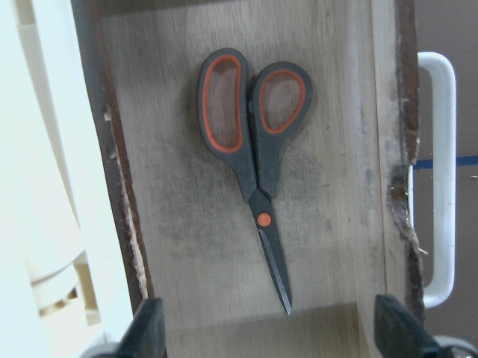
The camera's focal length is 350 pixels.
Projected onto the approach axis, the distance from the fingertips to the handle seen at 434,63 comes to 5.6 cm.
Taken left-right from the claw, the handle seen at 434,63 is located 10.1 cm right.
Looking through the wrist camera, the vertical separation between the gripper's forward line and the handle seen at 434,63 is 12.1 cm up.
